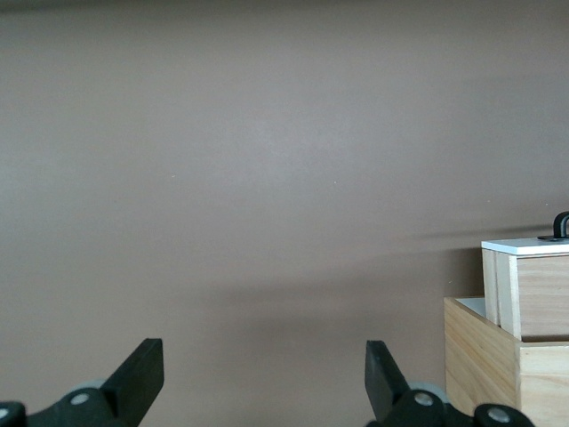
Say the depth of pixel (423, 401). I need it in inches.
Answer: Its depth is about 4.0 in.
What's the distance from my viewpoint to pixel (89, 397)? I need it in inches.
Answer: Around 4.1 in.
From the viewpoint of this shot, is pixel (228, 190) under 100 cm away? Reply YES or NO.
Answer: YES
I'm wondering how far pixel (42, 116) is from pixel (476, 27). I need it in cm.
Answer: Just about 75.3 cm.
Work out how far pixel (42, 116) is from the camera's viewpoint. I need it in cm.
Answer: I'd estimate 59.8 cm.
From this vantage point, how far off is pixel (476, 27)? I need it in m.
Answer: That's 0.560 m.
